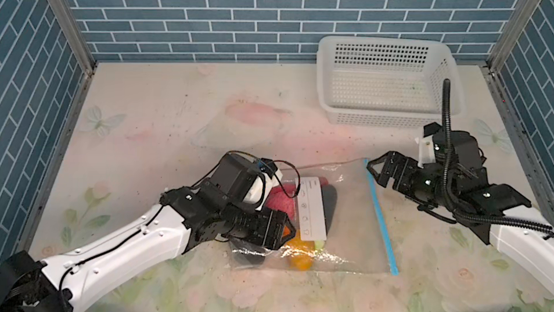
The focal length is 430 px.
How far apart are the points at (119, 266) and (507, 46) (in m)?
1.16
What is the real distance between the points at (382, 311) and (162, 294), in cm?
42.7
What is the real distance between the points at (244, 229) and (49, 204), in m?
0.52
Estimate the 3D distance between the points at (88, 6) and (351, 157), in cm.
77.8
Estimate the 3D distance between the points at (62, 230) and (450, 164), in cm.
79.2
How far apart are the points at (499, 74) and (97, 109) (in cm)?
115.6
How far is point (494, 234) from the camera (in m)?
0.58
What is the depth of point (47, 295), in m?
0.45
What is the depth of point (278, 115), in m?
1.12
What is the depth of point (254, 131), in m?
1.08
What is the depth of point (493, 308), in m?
0.83
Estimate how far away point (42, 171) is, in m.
1.05
